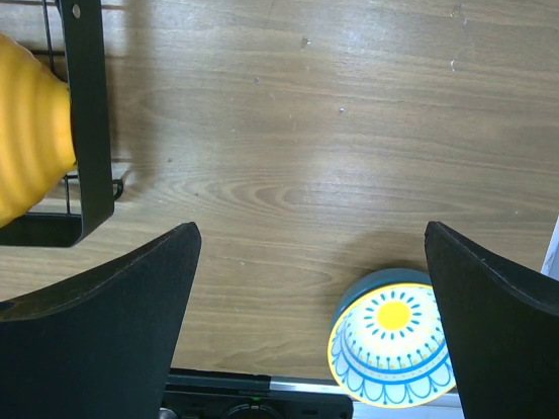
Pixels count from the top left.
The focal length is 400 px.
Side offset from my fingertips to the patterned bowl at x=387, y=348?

2.5 in right

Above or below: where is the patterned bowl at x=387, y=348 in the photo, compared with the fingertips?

below

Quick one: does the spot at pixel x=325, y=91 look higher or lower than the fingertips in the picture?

higher

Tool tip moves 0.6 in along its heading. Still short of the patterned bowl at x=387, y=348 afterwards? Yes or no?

yes

